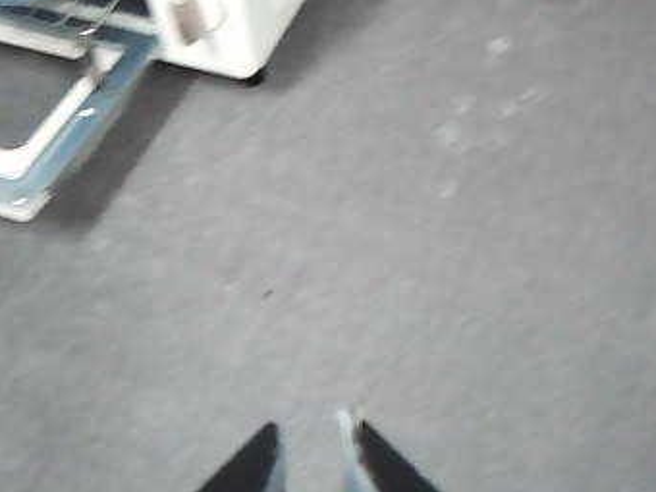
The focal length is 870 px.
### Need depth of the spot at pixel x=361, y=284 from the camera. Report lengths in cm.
It's about 48.6 centimetres away.

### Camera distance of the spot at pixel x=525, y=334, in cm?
46.1 centimetres from the camera.

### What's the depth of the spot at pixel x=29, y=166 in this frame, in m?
The camera is 0.495 metres from the spot at pixel x=29, y=166.

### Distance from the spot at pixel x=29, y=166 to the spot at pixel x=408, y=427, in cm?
The distance is about 25.7 centimetres.

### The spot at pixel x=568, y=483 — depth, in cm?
About 41.1 centimetres from the camera.

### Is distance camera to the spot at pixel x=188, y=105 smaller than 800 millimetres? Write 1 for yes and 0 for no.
1

